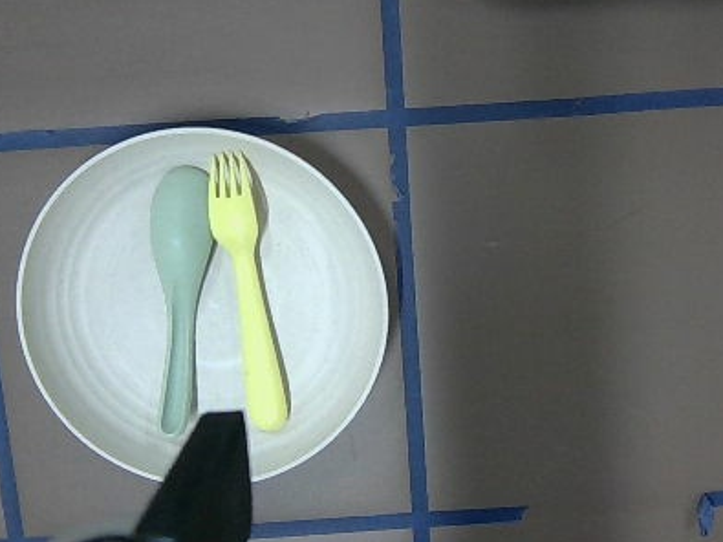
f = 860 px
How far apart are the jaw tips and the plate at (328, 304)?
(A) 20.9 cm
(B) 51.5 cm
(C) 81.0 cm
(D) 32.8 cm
(D) 32.8 cm
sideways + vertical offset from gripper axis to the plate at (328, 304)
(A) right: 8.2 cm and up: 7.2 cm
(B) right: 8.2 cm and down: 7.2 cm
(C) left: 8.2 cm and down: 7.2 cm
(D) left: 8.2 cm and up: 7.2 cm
(C) left: 8.2 cm and down: 7.2 cm
